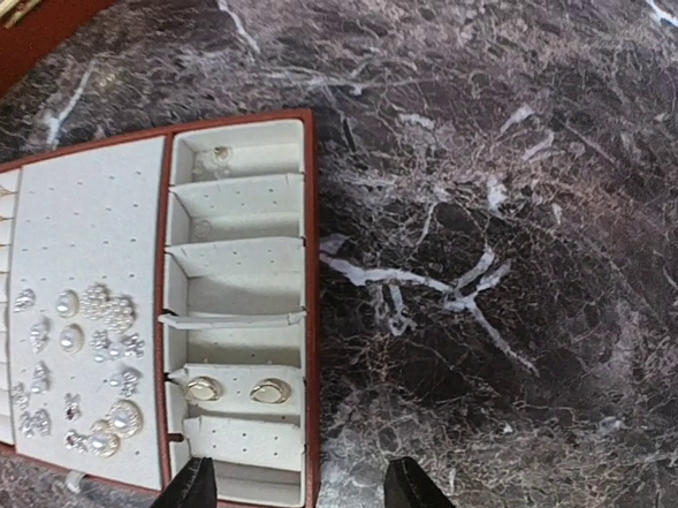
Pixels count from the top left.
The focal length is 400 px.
Tell me the sideways distance I'd have to cover to line up with the wooden jewelry box at (134, 313). Answer in inches. Return JSON. Count right as positive.
Answer: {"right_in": -2.6}
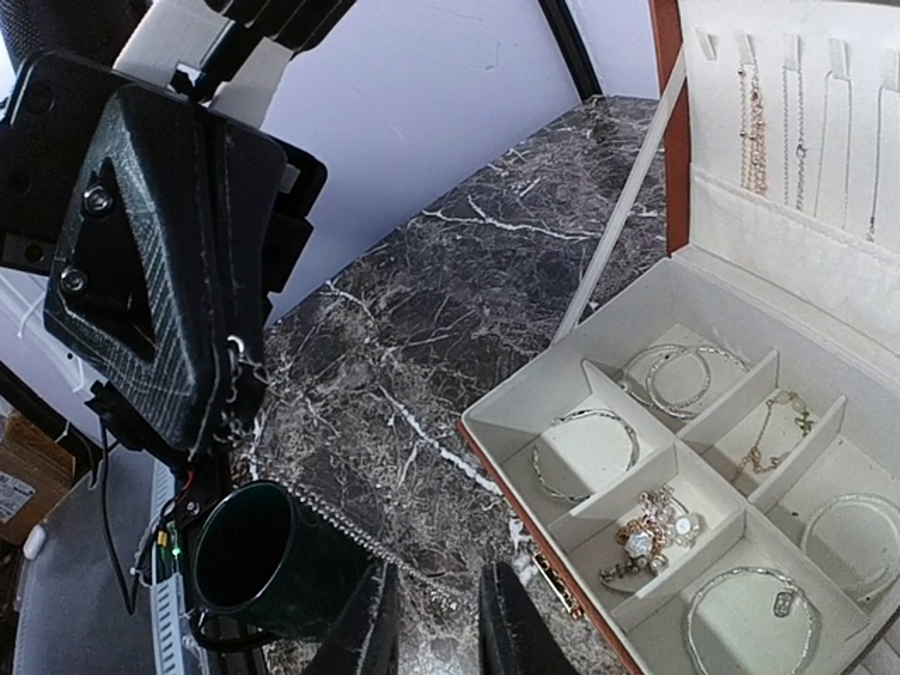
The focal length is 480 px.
Tell me the sideways distance I'd have to cover to line up with the mixed jewelry at (785, 397). Answer in inches. Return JSON. Count right as positive.
Answer: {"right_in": 7.9}
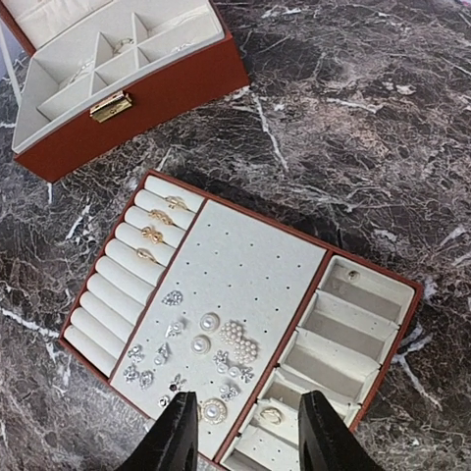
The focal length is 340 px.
Tell me the sideways distance I'd have to cover to line up with the jewelry box at (207, 298). Answer in inches. Return JSON. Use signs: + is right.
Answer: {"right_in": -1.0}
